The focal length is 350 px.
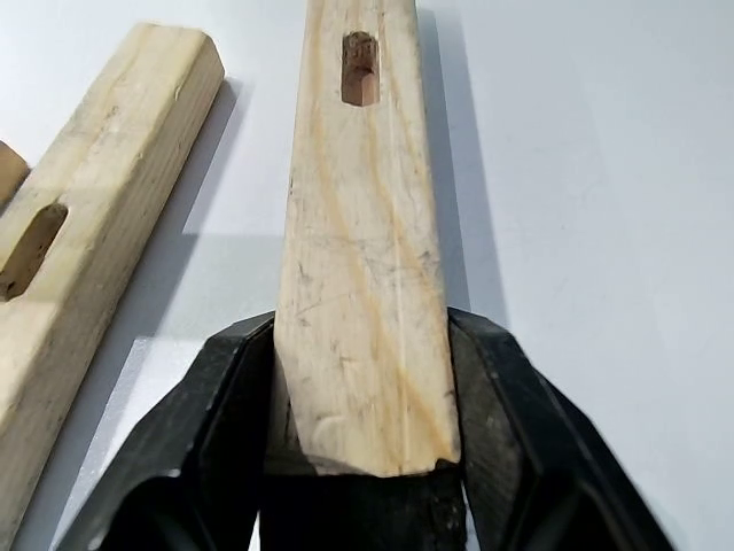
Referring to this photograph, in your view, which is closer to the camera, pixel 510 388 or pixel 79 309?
pixel 510 388

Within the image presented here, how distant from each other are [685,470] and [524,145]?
5.06 inches

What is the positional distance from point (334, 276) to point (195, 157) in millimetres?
101

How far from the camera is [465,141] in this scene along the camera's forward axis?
0.15 m

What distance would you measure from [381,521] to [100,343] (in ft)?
0.34

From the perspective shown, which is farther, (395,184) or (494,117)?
(494,117)

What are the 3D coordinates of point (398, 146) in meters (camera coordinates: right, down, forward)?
(0.010, -0.045, 0.104)

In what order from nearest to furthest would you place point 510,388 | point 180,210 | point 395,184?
point 510,388, point 395,184, point 180,210

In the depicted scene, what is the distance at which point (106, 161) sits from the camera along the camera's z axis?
0.12 meters

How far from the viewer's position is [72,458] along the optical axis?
10.0cm

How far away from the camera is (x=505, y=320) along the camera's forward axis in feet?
0.39

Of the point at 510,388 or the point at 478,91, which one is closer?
the point at 510,388

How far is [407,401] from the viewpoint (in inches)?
2.91

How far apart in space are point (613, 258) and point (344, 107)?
0.358 ft

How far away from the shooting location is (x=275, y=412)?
0.245 ft

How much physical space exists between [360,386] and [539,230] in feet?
0.33

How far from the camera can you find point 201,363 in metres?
0.07

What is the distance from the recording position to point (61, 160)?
11.8cm

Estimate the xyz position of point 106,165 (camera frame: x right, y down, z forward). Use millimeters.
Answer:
(-88, -45, 118)

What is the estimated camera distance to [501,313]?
12.0 cm

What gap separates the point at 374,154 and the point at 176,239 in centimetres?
8.1

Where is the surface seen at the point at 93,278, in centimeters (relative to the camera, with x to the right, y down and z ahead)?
(-8.3, -0.6, 10.7)

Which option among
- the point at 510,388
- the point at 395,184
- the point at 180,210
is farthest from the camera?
the point at 180,210
